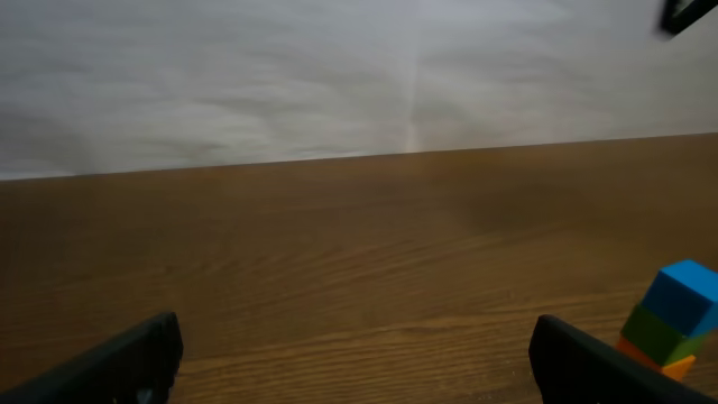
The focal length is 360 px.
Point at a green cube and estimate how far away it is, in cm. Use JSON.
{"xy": [656, 338], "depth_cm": 21.5}
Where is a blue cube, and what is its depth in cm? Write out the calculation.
Pixel: (681, 296)
Edges: (672, 326), (706, 268)
Span in pixels = √((706 - 672)² + (326 - 268)²) = 67 px
Real span ≈ 4.0 cm
Distance from the camera = focal length · real span / span in pixels = 360 · 4.0 / 67 = 21.5 cm
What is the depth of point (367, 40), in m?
0.570
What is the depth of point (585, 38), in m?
0.639
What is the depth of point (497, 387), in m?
0.272
